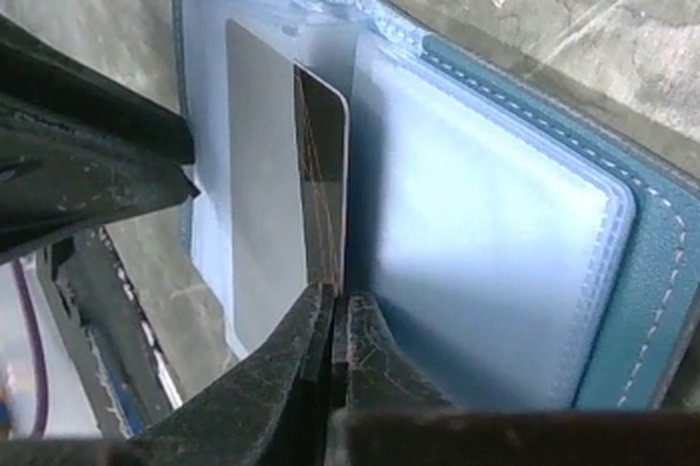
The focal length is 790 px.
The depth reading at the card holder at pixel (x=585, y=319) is 10 cm.
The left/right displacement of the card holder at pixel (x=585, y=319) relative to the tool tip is 3 cm right.
